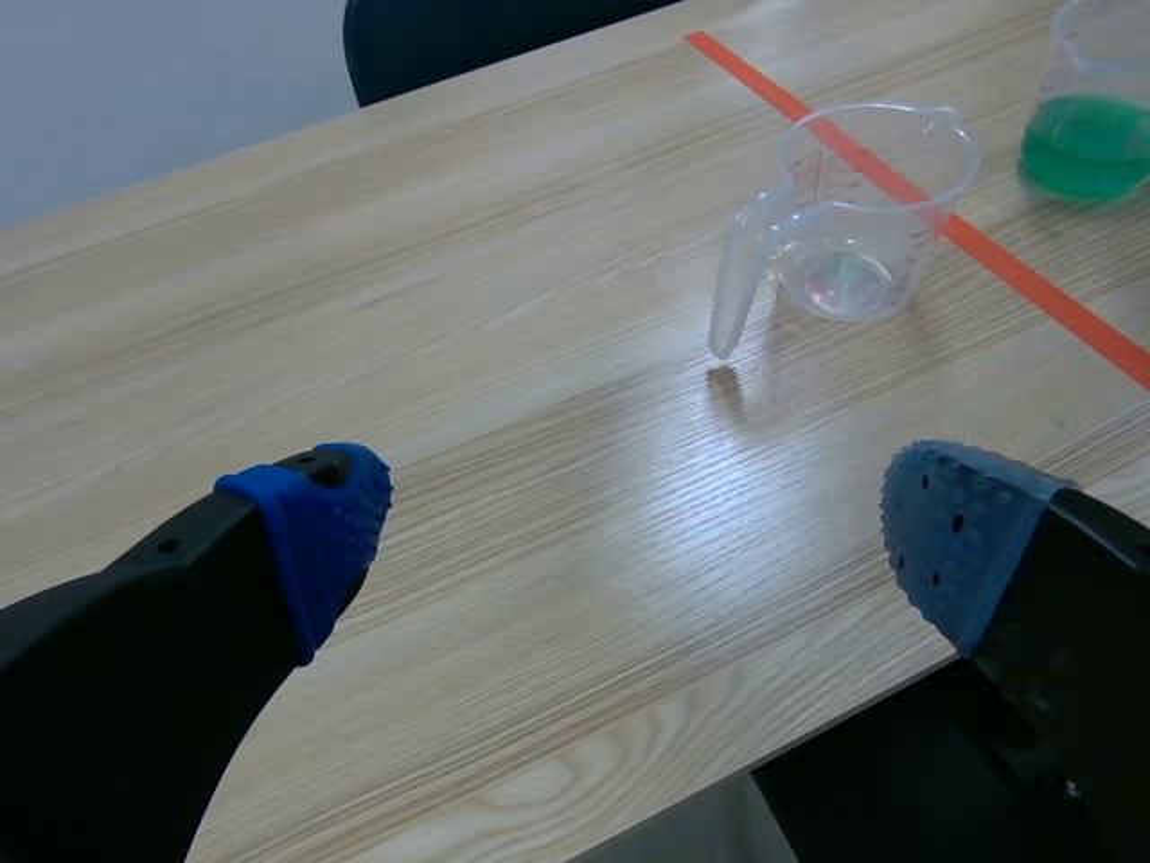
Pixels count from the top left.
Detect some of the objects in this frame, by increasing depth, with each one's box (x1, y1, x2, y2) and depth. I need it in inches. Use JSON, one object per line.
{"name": "red tape strip", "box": [686, 31, 1150, 388], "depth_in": 14.3}
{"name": "cup with green liquid", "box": [1022, 0, 1150, 200], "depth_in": 15.7}
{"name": "clear plastic measuring cup", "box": [710, 104, 979, 358], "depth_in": 15.9}
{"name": "black chair", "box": [343, 0, 674, 106], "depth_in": 23.9}

